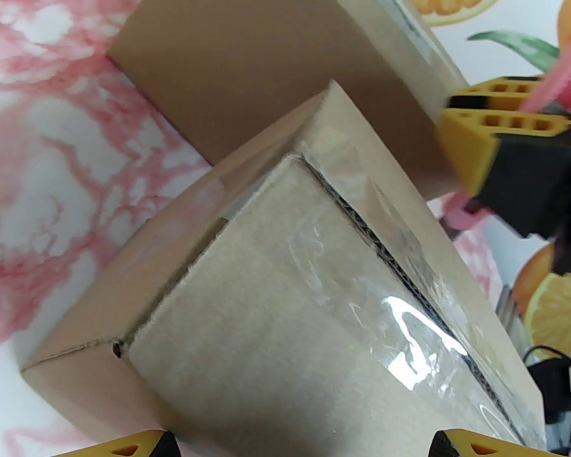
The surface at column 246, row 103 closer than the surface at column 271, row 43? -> No
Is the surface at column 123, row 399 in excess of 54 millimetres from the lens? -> Yes
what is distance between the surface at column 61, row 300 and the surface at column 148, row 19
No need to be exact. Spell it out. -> One hundred eighty-seven millimetres
